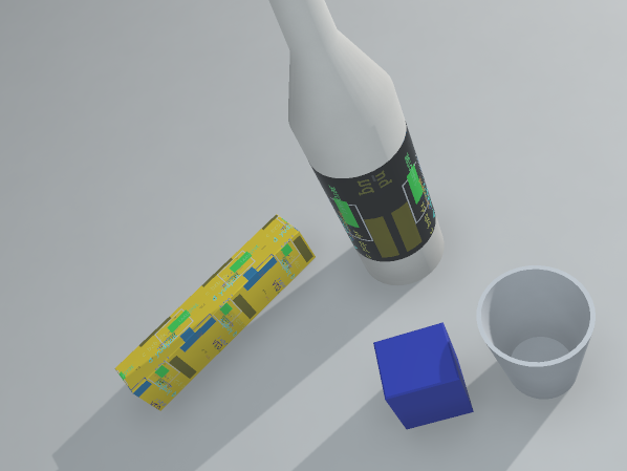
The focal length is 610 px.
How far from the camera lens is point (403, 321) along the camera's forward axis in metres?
0.518

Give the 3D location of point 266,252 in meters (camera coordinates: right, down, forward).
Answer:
(-0.042, 0.015, 0.555)

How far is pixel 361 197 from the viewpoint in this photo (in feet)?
1.454

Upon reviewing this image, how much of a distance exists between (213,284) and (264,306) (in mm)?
54

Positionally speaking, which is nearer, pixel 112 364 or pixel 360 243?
pixel 360 243

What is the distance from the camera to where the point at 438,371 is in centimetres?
41.2

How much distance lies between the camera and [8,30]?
1.134 metres

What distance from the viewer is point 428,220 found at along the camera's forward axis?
0.497 meters

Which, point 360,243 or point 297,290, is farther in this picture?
point 297,290

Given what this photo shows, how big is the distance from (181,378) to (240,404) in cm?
6.1

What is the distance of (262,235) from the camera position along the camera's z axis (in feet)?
1.865

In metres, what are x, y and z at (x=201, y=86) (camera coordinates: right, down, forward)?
(-0.148, -0.197, 0.821)

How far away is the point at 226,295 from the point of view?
1.781ft

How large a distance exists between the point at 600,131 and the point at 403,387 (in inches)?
12.51

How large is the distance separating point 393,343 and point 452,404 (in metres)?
0.061

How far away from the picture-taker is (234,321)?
0.558 meters
